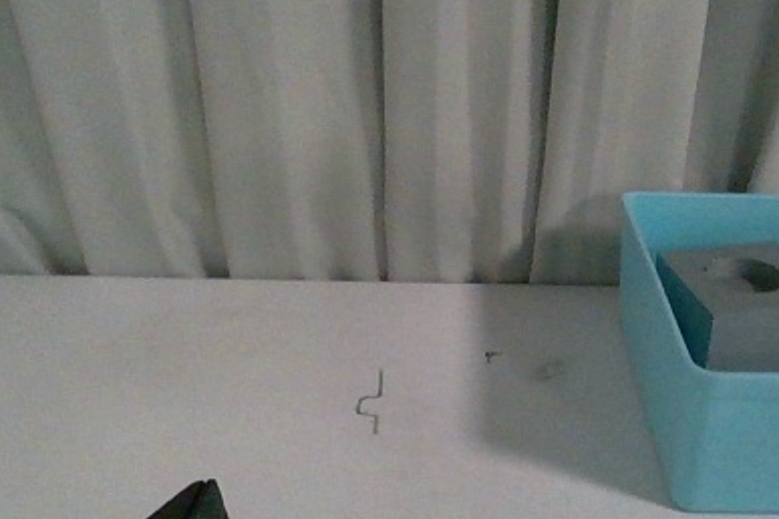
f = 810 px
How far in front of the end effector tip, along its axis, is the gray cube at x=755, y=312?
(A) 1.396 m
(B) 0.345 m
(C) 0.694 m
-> (B) 0.345 m
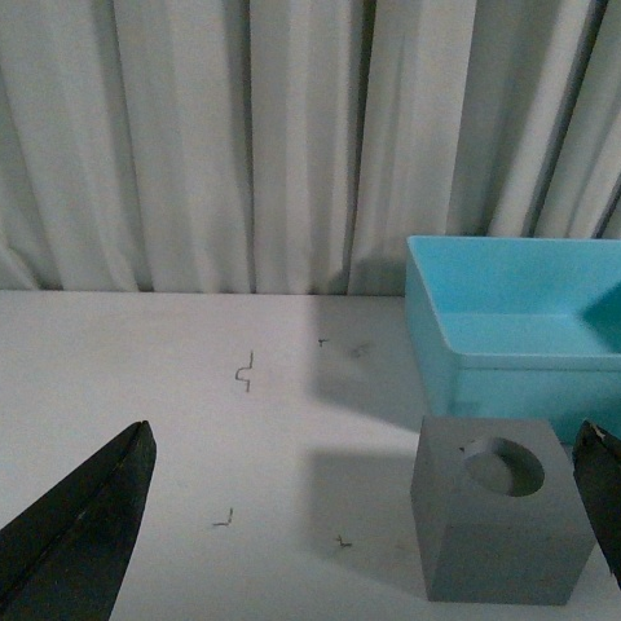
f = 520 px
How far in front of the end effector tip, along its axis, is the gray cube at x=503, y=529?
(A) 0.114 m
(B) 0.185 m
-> (A) 0.114 m
